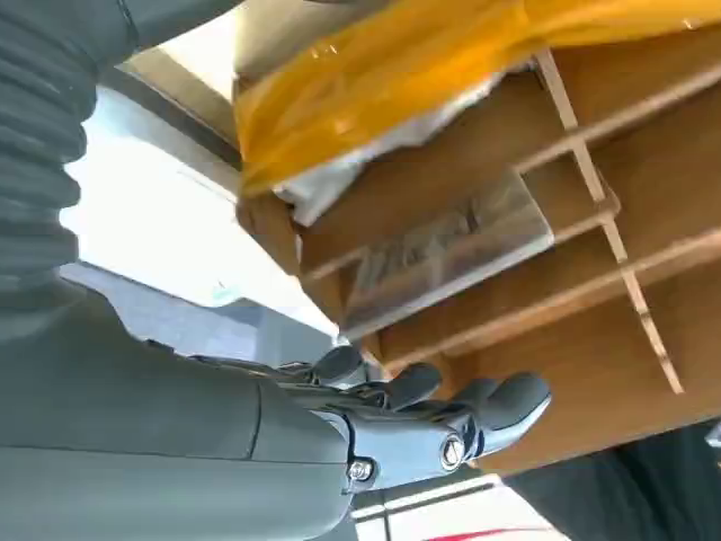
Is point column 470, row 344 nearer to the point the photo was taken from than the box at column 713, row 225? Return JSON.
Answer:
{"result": false}
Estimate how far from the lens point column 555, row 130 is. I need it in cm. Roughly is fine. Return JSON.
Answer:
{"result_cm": 14}
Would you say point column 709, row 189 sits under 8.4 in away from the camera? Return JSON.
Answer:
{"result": true}
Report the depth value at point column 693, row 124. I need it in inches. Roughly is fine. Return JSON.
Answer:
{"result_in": 6}
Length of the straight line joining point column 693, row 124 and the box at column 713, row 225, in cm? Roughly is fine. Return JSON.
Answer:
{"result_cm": 4}
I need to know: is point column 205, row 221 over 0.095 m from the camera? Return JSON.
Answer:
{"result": true}
